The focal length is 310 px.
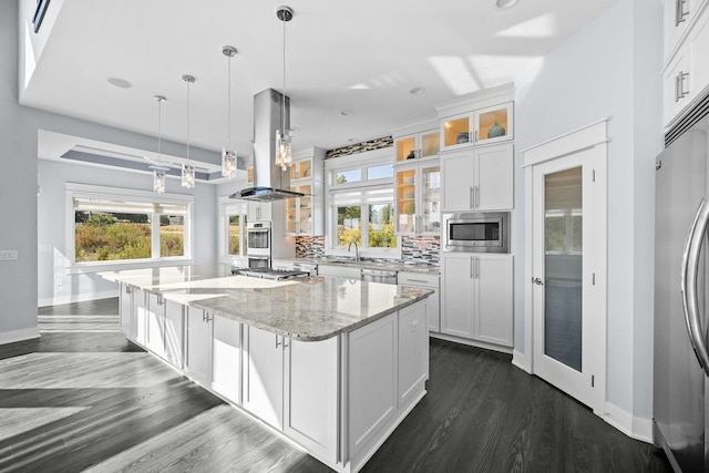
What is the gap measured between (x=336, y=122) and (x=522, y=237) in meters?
2.79

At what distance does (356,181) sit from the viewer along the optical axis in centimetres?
547

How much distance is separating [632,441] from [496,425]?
797 millimetres

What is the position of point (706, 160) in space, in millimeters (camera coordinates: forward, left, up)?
(1290, -1465, 318)

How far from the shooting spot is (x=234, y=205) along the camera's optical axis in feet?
25.3

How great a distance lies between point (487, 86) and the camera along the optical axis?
3.34 meters

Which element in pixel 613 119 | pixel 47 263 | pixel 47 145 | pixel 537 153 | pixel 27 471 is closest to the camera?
pixel 27 471

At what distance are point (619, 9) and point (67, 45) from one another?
13.8ft

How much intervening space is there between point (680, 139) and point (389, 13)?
1.88 m

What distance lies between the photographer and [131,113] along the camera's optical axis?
392 cm

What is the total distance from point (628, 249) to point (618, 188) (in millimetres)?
419

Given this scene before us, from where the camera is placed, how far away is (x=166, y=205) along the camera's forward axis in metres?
7.14

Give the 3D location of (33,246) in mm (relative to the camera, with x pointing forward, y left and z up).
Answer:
(3889, 4026, -125)

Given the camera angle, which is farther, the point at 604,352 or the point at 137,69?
the point at 137,69

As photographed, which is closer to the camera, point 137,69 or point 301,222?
point 137,69

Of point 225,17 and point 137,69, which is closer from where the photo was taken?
point 225,17

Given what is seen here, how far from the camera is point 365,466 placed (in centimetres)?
173

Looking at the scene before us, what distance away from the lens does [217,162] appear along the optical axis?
19.0 ft

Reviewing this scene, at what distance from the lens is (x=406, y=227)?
4469mm

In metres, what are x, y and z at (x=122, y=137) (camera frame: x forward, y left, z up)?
(4.49, 3.37, 1.43)

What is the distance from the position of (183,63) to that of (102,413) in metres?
2.92

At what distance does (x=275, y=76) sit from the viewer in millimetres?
3053

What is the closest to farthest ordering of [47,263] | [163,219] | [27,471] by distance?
[27,471]
[47,263]
[163,219]
